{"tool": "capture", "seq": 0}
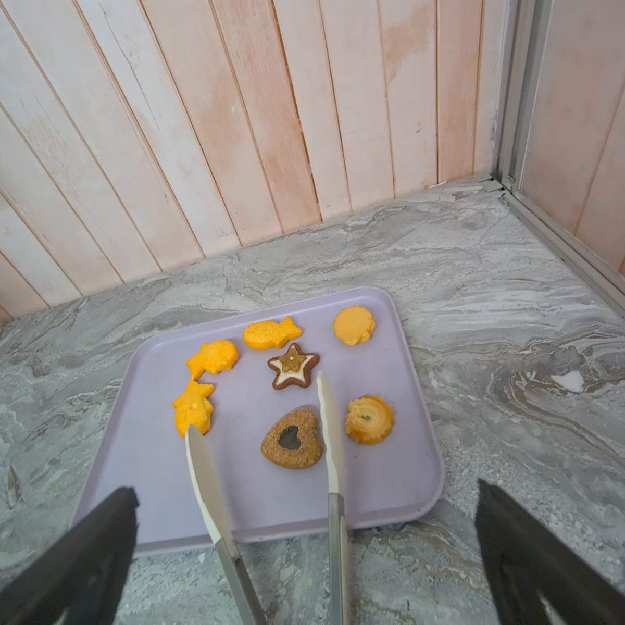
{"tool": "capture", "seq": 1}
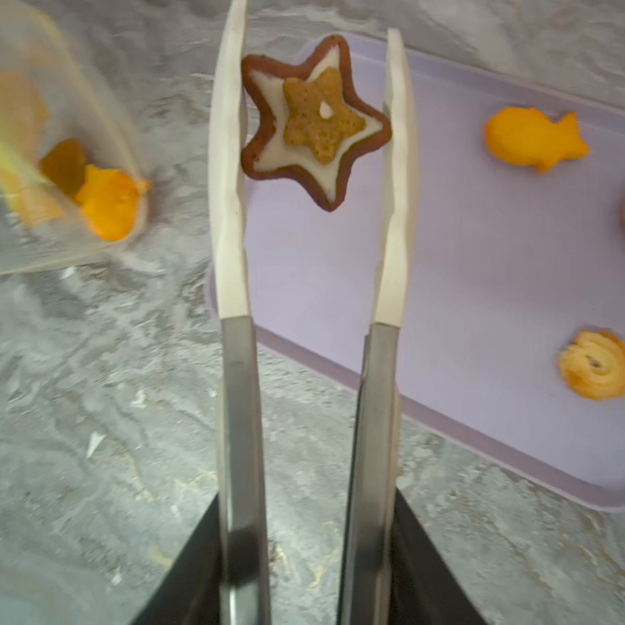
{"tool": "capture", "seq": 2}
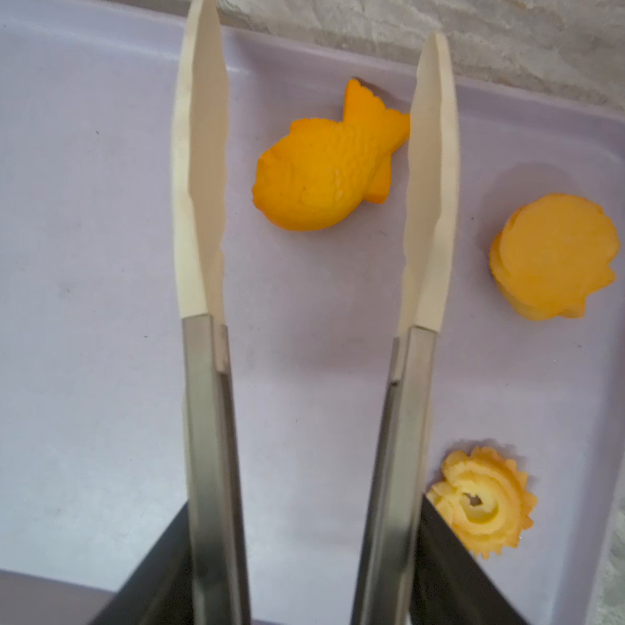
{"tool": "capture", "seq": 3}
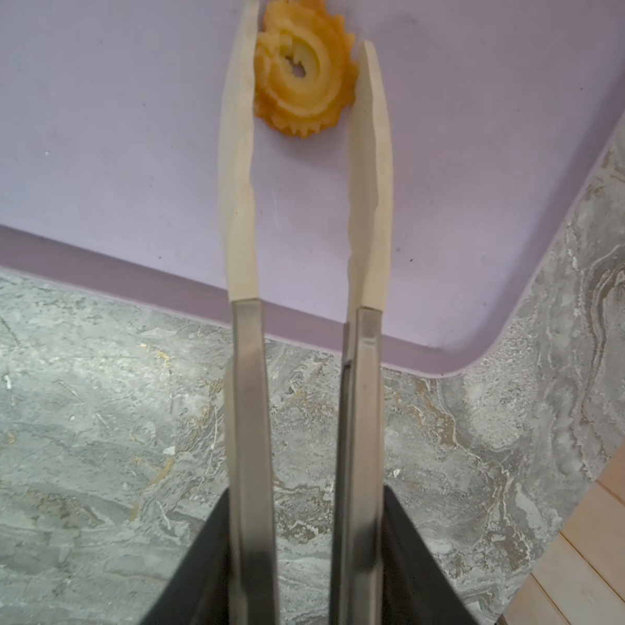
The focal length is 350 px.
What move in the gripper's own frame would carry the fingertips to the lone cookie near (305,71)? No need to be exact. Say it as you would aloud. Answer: one centimetre to the left, ten centimetres up and eight centimetres forward
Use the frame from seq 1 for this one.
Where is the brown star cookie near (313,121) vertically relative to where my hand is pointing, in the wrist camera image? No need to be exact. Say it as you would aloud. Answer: nine centimetres up
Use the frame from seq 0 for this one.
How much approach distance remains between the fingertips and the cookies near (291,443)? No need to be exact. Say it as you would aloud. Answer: sixteen centimetres
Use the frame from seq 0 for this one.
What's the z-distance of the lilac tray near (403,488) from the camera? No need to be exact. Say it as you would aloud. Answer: twenty-six centimetres
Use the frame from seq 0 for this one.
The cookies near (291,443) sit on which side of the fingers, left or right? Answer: left
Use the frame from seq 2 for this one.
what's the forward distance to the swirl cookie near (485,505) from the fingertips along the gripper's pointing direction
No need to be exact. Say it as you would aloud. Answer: three centimetres
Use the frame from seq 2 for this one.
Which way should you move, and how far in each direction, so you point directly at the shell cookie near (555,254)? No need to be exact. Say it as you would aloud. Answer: eight centimetres to the right and five centimetres up
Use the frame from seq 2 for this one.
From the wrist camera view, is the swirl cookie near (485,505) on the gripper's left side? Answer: no
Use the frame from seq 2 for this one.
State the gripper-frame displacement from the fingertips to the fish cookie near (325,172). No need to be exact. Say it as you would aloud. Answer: zero centimetres to the left, seven centimetres up and six centimetres forward
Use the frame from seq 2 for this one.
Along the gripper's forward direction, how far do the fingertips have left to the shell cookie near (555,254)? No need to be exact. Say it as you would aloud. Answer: six centimetres
